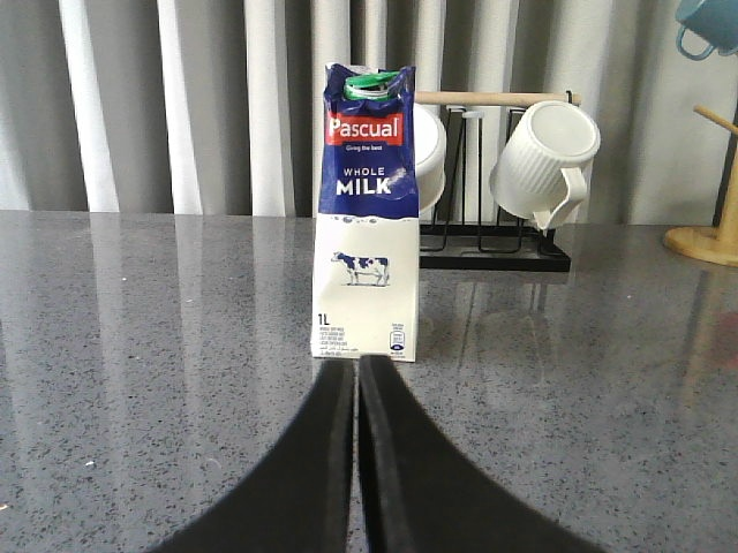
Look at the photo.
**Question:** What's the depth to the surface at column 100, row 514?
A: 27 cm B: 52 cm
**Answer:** A

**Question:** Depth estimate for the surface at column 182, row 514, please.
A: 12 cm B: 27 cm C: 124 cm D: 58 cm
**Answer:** B

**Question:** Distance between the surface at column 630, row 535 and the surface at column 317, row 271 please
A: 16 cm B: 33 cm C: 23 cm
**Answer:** C

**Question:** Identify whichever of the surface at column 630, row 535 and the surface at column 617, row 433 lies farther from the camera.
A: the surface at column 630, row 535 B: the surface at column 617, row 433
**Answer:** B

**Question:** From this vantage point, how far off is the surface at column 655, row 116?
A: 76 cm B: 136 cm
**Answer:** A

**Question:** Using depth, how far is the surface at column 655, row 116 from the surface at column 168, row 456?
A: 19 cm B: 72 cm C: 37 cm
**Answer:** B

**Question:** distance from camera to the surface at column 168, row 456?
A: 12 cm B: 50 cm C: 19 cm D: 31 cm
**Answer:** D

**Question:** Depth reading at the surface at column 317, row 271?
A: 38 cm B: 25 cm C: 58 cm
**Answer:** A

